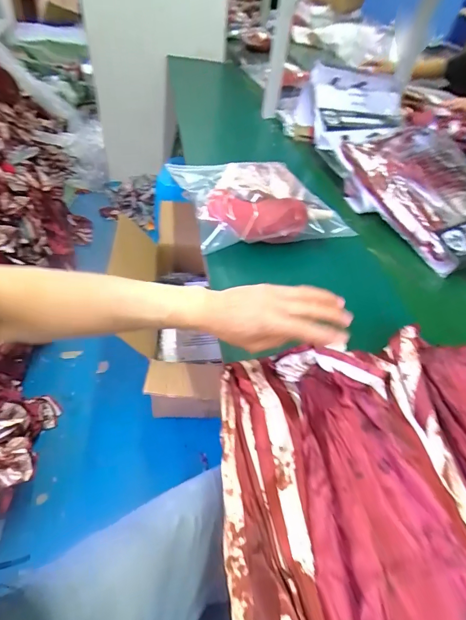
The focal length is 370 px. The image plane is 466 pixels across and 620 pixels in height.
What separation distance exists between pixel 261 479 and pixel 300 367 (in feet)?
0.48

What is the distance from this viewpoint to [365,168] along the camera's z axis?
0.82 meters

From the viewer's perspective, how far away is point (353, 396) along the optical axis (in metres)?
0.45

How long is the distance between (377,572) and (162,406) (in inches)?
39.96

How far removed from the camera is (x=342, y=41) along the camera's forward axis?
6.825 feet

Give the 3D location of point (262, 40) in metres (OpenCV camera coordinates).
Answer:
(0.173, -1.564, 2.123)

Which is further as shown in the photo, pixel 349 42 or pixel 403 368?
pixel 349 42

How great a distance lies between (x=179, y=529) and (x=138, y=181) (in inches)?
77.58

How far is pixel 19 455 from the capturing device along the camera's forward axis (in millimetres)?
979

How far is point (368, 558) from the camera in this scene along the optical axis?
308mm

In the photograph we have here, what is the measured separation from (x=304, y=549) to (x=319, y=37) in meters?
2.66

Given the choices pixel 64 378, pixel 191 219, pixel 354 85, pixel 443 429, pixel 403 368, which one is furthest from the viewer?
pixel 191 219

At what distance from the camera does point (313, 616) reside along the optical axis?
0.31 m

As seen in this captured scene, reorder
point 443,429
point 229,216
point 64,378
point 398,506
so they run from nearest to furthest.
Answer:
point 398,506 < point 443,429 < point 229,216 < point 64,378

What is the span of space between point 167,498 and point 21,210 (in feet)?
4.24

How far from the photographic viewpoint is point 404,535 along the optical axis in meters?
0.36

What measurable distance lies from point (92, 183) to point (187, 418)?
1.91m

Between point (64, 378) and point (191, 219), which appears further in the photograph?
point (191, 219)

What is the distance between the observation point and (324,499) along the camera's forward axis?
37.2 centimetres

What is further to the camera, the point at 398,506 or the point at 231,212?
the point at 231,212

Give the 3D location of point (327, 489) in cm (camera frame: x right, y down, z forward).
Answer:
(9.8, 18.5, 37.8)

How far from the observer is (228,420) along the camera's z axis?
0.46 metres

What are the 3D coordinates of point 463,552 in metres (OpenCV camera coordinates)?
(0.211, 0.222, 0.336)
